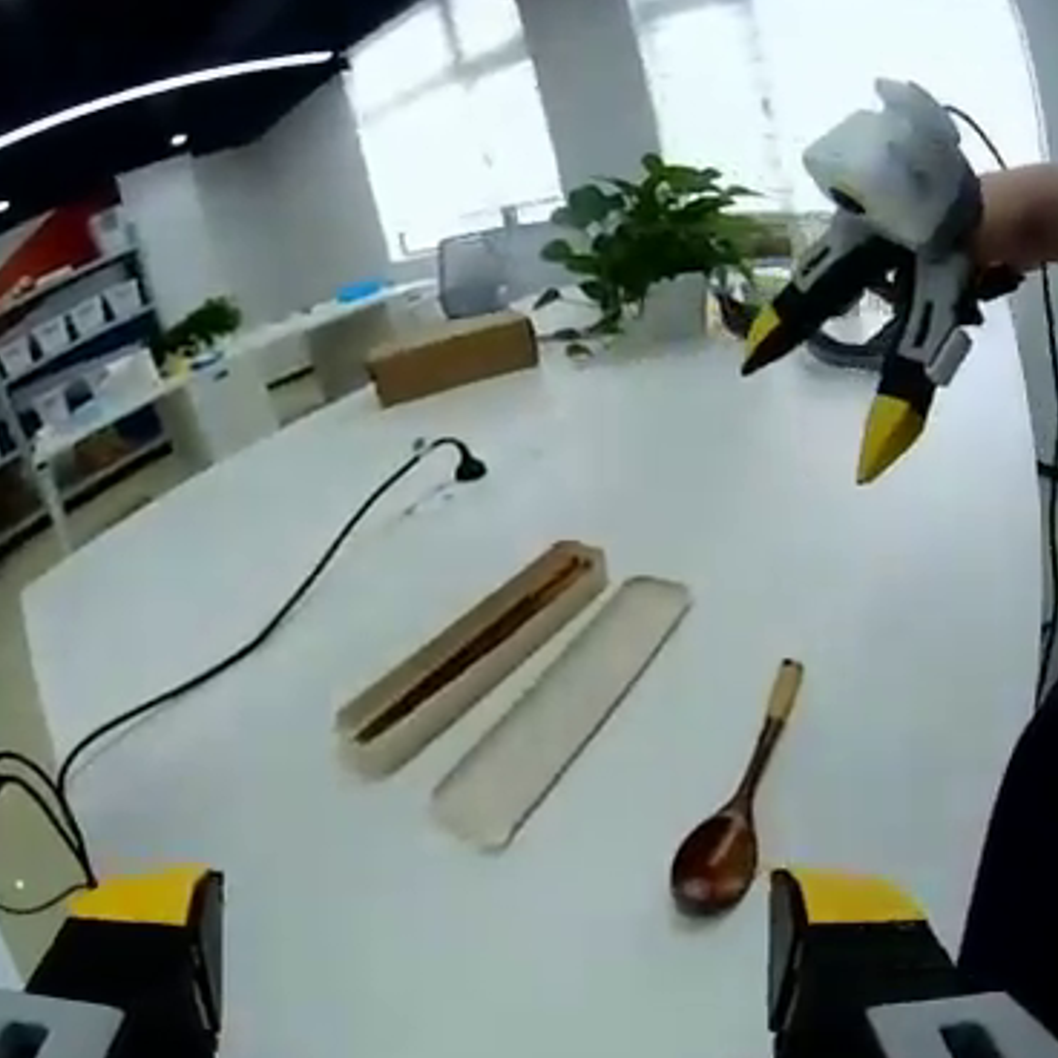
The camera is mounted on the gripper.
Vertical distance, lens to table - 28.1 centimeters
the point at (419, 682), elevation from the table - 2.2 centimeters
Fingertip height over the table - 17.0 centimeters
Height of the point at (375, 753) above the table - 1.6 centimeters
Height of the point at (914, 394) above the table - 18.4 centimeters
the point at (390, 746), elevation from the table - 1.6 centimeters
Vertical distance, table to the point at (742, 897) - 0.0 centimeters
